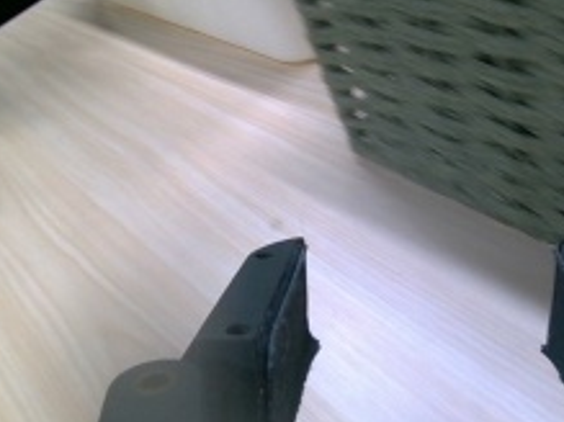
Comparing how far the point at 45,158 and the point at 418,418 are from the camera, the farther is the point at 45,158.
Looking at the point at 145,356 and the point at 132,245, the camera sits closer to the point at 145,356.
Going straight from the point at 68,63 to the point at 45,158 covers 0.108 m.
Weighing the point at 68,63 against the point at 145,402 for camera distance, the nearer is the point at 145,402.
